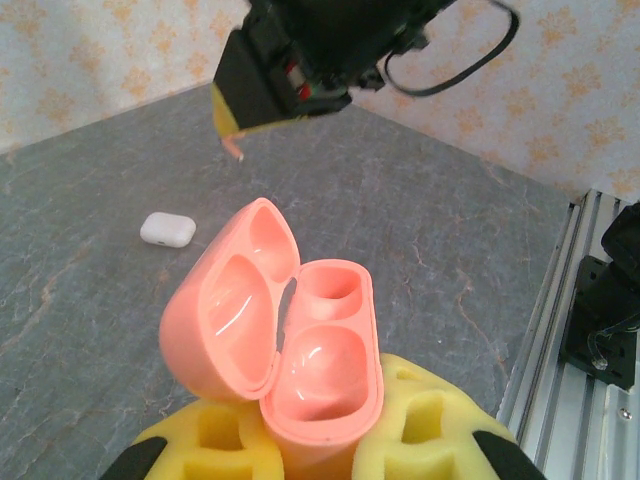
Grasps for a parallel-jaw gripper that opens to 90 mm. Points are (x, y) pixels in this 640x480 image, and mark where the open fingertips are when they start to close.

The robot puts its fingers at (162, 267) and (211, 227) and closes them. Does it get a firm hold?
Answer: No

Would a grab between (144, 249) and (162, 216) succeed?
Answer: Yes

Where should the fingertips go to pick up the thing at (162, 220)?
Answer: [[137, 251], [196, 218]]

